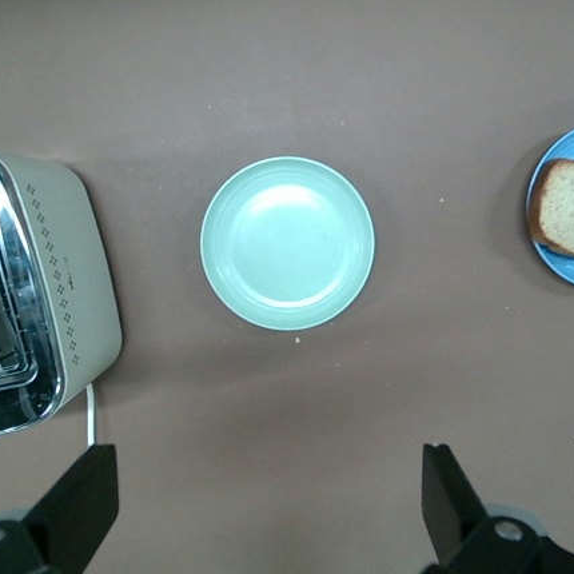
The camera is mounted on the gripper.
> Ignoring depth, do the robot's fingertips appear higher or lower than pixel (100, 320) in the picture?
lower
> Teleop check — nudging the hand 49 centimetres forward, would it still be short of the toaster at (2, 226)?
no
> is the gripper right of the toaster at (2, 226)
yes
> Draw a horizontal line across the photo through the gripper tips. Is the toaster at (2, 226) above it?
yes
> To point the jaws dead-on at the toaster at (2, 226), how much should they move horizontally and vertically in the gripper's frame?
left: 24.0 centimetres and up: 6.6 centimetres
